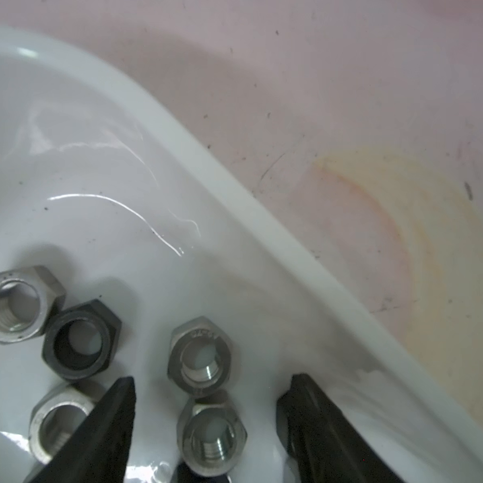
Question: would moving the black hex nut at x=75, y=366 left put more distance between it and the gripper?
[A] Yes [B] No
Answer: [A] Yes

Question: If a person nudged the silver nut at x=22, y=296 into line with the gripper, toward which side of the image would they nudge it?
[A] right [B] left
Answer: [A] right

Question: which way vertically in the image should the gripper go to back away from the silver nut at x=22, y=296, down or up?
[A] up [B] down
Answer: [B] down

